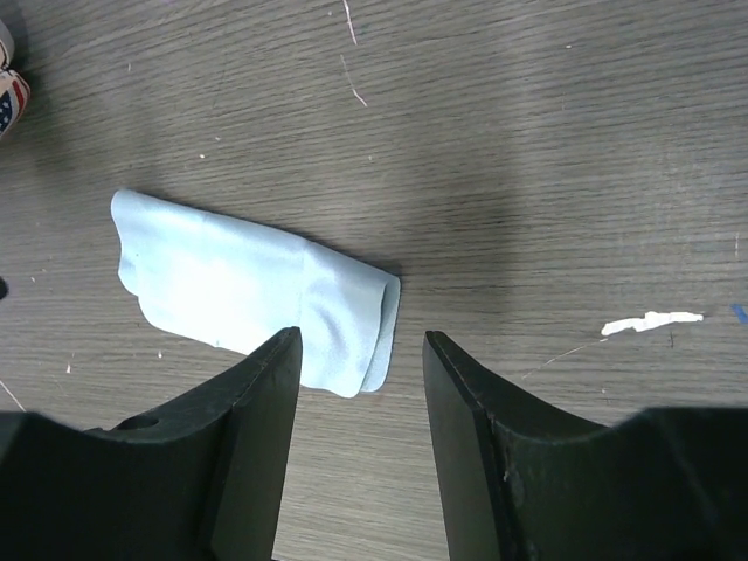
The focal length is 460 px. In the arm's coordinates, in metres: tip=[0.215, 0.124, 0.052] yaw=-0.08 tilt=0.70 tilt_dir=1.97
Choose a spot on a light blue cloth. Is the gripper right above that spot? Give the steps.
Light blue cloth: pixel (222, 281)
Spot straight below the gripper: (399, 304)
Offset right in the image ≈ -0.085 m
Offset up in the image ≈ 0.002 m
Image right, in the arm's axes = (cos(yaw), sin(yaw)) = (cos(-0.08), sin(-0.08)) = (0.997, -0.080)
Image up, in the arm's axes = (-sin(yaw), cos(yaw)) = (0.080, 0.997)
Move = offset right · image right + offset up · image up = -0.085 · (0.997, -0.080) + 0.002 · (0.080, 0.997) = (-0.085, 0.009) m
New position = tip + move = (0.215, 0.124) + (-0.085, 0.009) = (0.130, 0.133) m
Distance to move = √((-0.085)² + 0.009²) = 0.085 m
Lined up (within 0.02 m)? 0.085 ≥ 0.02, so no
